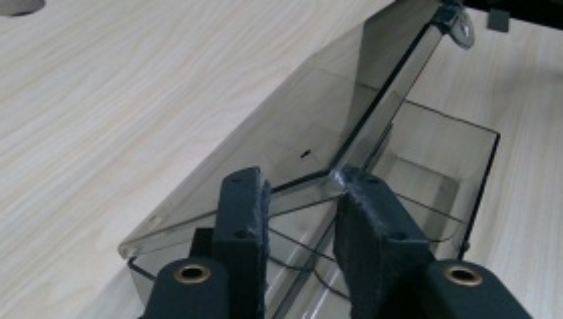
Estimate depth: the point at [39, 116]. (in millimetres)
Estimated at 313 mm.
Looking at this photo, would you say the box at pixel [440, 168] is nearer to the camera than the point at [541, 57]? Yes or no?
Yes
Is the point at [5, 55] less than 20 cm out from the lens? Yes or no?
No
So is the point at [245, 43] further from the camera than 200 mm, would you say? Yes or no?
Yes
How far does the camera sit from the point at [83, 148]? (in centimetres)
Somewhere near 29.2 cm.
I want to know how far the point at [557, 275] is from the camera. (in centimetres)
About 24.8 cm.
